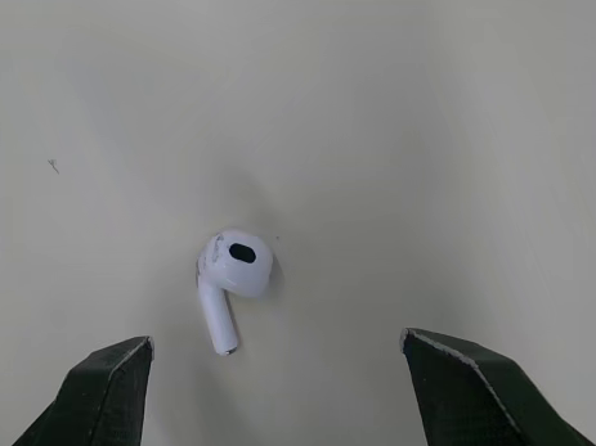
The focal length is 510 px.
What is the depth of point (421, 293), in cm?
12.5
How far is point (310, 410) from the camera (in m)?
0.131
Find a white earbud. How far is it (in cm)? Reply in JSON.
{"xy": [234, 260], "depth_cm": 11.6}
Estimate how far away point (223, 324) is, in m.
0.125
